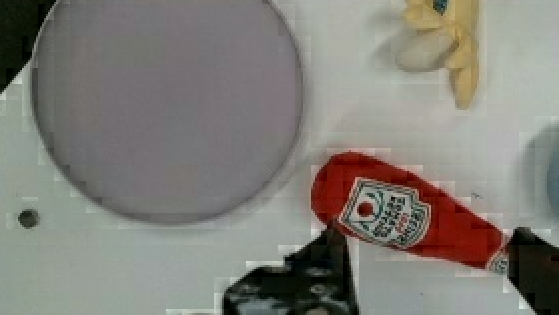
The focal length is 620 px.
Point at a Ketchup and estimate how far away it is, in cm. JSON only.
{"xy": [409, 219], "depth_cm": 52.5}
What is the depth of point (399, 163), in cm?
56.9
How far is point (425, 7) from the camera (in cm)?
55.0
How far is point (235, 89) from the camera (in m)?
0.553
